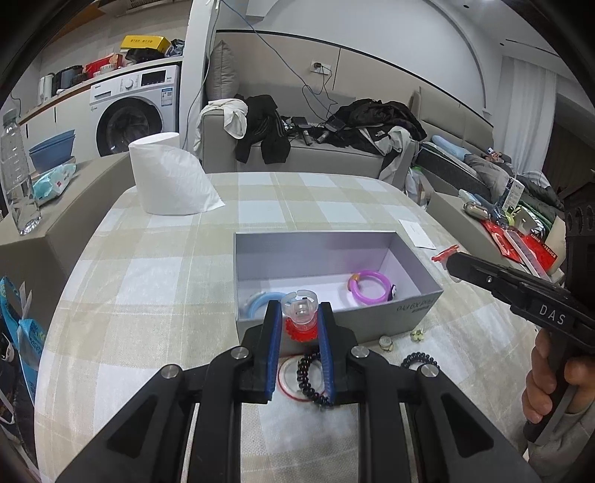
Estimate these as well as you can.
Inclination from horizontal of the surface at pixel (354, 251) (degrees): 86°
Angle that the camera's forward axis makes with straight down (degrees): 54°
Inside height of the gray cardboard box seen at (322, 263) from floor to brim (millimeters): 60 mm
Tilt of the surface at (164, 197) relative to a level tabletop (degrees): 80°
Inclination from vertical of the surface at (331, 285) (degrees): 86°
